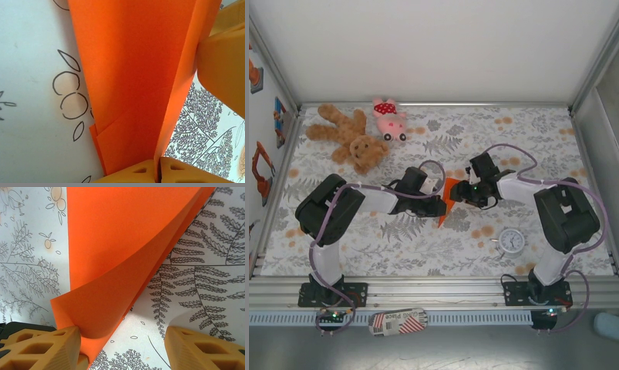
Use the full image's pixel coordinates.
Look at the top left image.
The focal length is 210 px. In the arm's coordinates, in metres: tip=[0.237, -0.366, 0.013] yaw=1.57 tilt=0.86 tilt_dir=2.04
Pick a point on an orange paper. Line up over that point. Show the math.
Orange paper: pixel (135, 44)
Where the gripper would land: (149, 164)
Error right in the image ~ -0.014 m
Error up in the image ~ 0.054 m
Image right, in the arm's axes = (cos(yaw), sin(yaw)) = (cos(1.57), sin(1.57)) = (0.001, 1.000)
Image up, in the arm's axes = (-sin(yaw), cos(yaw)) = (-1.000, 0.001)
Move = error right * image right + error up * image up = -0.014 * (0.001, 1.000) + 0.054 * (-1.000, 0.001) = (-0.054, -0.014) m
Goal = tip + move = (0.237, -0.366) + (-0.054, -0.014) = (0.183, -0.380) m
Length of the move = sqrt((-0.054)**2 + (-0.014)**2) = 0.056 m
Lined up to begin with (within 0.02 m)? 0.056 >= 0.02, so no
